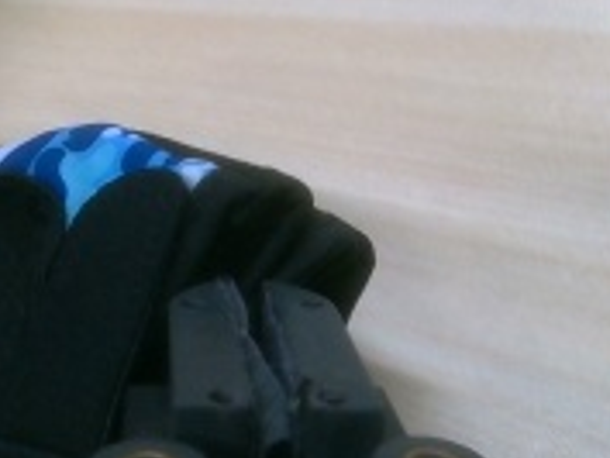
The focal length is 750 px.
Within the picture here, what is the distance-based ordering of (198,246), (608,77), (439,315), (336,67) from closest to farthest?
(198,246), (439,315), (608,77), (336,67)

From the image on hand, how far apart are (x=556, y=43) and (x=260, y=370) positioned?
0.118 m

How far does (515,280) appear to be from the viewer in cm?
14.2

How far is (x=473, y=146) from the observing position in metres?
0.163

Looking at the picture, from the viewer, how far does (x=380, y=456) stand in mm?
71

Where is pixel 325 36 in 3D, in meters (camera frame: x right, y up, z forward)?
(0.004, 0.049, 0.199)

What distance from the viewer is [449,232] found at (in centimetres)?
15.2

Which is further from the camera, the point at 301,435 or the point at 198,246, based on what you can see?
the point at 198,246

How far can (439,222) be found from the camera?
0.506ft

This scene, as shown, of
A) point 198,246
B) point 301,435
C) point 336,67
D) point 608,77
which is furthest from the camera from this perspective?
point 336,67

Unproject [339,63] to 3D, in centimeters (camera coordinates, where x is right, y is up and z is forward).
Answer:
(0.7, 4.0, 19.1)

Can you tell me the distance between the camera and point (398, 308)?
0.145m

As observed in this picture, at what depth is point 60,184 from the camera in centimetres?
10.6

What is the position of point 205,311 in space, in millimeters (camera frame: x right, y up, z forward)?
(-12, -10, 92)

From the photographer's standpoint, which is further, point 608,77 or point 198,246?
point 608,77

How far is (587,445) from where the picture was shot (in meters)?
0.121

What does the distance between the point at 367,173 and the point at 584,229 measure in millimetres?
45

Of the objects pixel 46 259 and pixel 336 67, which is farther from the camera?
pixel 336 67

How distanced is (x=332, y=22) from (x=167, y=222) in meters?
0.120

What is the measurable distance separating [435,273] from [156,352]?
0.231 feet

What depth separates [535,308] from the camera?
0.138 m

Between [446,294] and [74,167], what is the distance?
2.87 inches

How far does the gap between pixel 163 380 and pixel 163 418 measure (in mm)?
13
